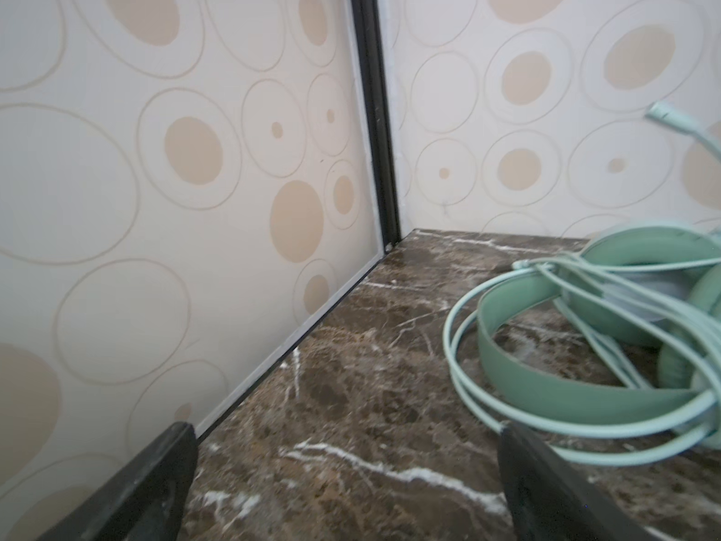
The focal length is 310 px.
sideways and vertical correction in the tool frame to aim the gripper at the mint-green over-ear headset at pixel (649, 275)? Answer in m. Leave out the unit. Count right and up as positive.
[0.229, -0.022]
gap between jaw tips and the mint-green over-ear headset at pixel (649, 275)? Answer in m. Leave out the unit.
0.268
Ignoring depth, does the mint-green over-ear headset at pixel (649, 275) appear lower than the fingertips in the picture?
no
